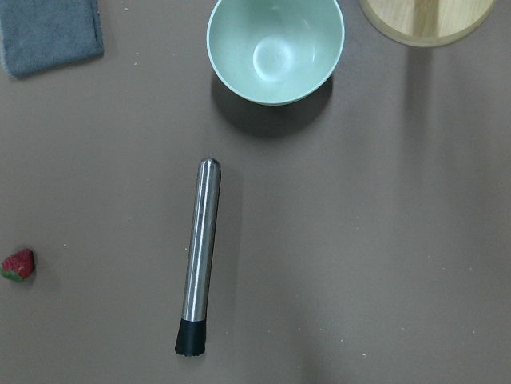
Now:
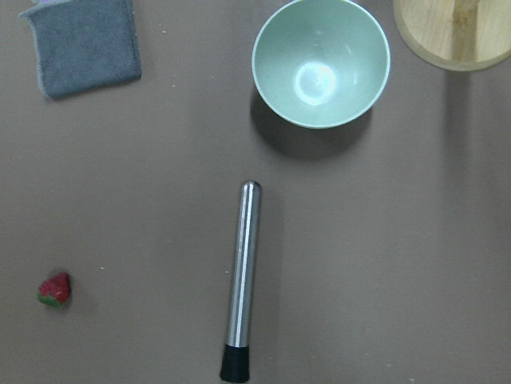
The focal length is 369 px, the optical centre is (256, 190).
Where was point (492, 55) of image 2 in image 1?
[453, 30]
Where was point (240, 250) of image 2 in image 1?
[197, 226]
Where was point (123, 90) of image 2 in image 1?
[85, 67]
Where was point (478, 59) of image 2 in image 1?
[440, 34]
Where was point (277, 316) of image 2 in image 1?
[235, 292]
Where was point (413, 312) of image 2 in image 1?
[368, 289]
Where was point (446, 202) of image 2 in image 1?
[404, 180]
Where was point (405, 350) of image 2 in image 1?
[360, 327]
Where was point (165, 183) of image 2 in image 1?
[126, 161]
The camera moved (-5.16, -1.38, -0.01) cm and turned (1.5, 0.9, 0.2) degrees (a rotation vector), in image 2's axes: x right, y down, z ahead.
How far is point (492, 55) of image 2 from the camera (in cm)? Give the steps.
Match in image 1: (453, 30)
Lens distortion: small
Corrected for the turn = (453, 30) rotated by (-1.5, -0.9, -0.2) degrees = (443, 42)
Parallax in x = 443 - 492 = -49 px
Pixels from centre = 443 - 256 = 187 px
Depth = (focal length * move right - pixels from centre * move ahead) / parallax = (369 * (-5.16) - 187 * (-0.01)) / (-49) = (-1904.04 - (-1.87)) / (-49) = -1902.17 / (-49) = 38.8 cm
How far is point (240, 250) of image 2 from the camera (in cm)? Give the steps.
Match in image 1: (197, 226)
Lens distortion: small
Corrected for the turn = (197, 226) rotated by (-1.5, -0.9, -0.2) degrees = (191, 236)
Parallax in x = 191 - 240 = -49 px
Pixels from centre = 191 - 256 = -65 px
Depth = (focal length * move right - pixels from centre * move ahead) / parallax = (369 * (-5.16) - (-65) * (-0.01)) / (-49) = (-1904.04 - 0.65) / (-49) = -1904.69 / (-49) = 38.9 cm
